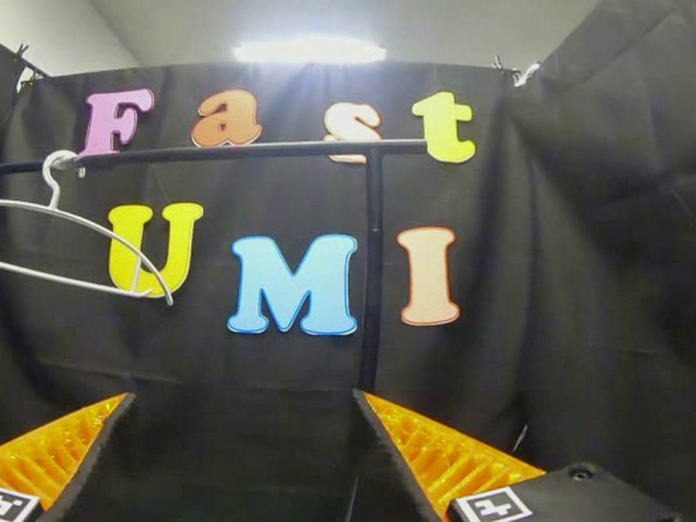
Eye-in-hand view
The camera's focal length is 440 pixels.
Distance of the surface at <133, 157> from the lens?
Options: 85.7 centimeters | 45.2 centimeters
45.2 centimeters
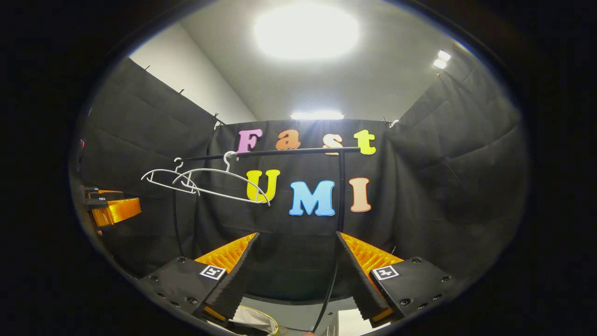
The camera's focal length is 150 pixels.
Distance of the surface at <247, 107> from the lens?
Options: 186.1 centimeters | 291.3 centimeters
291.3 centimeters
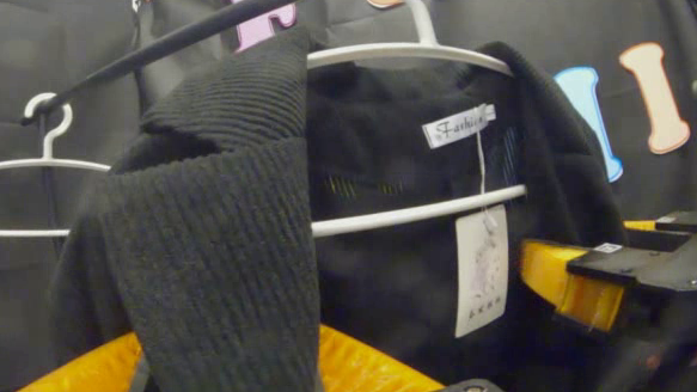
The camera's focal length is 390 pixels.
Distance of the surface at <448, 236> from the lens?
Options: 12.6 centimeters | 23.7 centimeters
23.7 centimeters
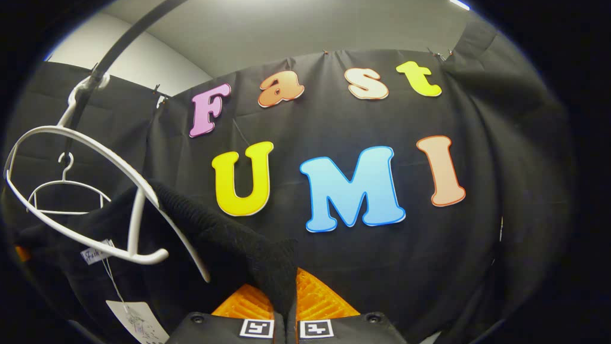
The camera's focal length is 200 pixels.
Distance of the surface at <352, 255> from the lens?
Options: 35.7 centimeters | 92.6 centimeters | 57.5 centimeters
57.5 centimeters
